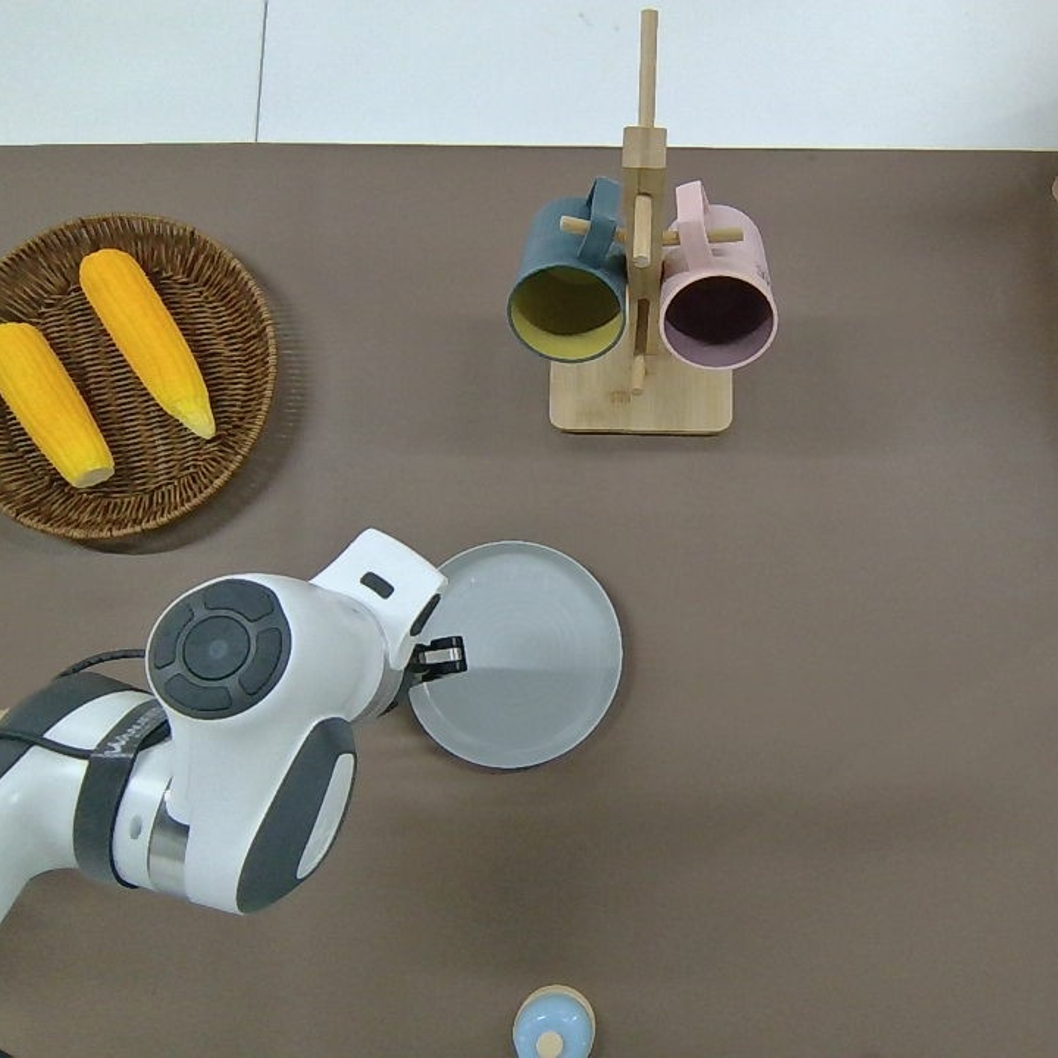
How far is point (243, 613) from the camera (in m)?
0.501
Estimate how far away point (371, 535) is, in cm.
66.1
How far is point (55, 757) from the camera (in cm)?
51.8
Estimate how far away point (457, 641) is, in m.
0.762
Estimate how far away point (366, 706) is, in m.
0.621
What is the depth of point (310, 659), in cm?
51.7
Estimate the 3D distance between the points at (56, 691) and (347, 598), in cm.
15.8
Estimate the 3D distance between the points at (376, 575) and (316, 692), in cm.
12.9
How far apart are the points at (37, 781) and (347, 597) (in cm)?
18.4
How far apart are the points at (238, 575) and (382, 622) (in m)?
0.128
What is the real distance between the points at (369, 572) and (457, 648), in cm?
13.1
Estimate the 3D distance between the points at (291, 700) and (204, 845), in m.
0.084
